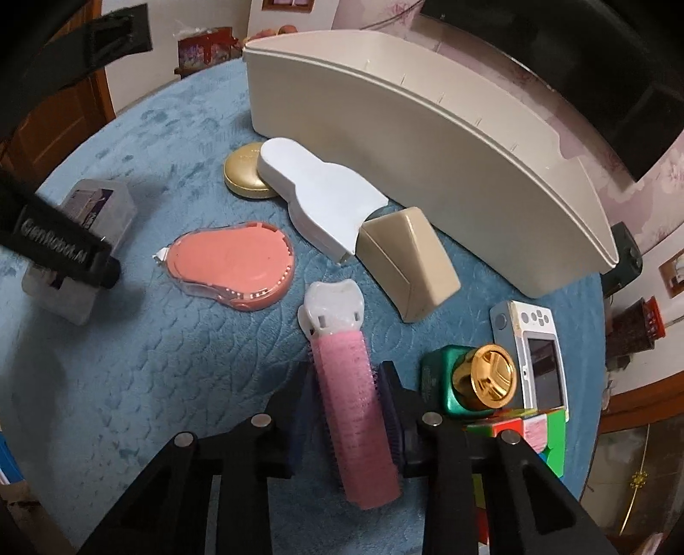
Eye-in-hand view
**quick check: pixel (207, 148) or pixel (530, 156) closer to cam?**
Pretty sure it's pixel (207, 148).

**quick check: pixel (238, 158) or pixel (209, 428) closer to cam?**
Pretty sure it's pixel (209, 428).

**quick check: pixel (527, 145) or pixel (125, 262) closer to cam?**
Pretty sure it's pixel (125, 262).

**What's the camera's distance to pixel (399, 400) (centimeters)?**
The depth is 8.5 centimeters.

